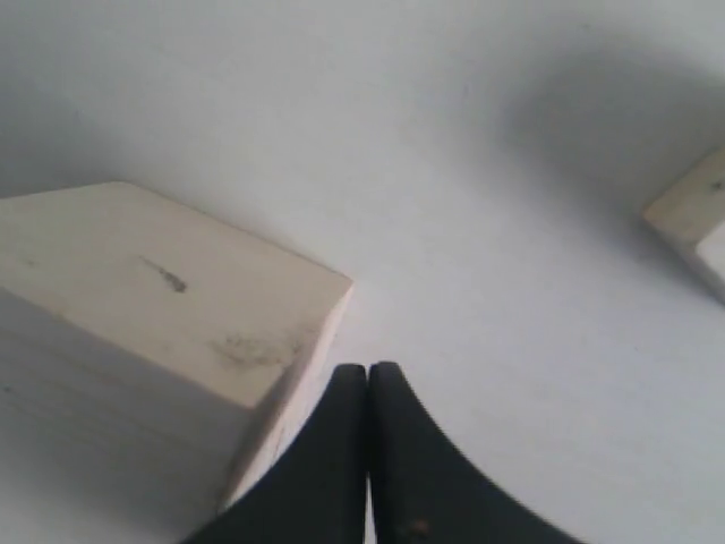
<question>fingertips to the tiny pale wood cube @ (156, 323), full move in tool frame pls
No need to be exact. Reply in plain English.</question>
<answer>4 cm left, 2 cm up and 0 cm back in the gripper frame.</answer>
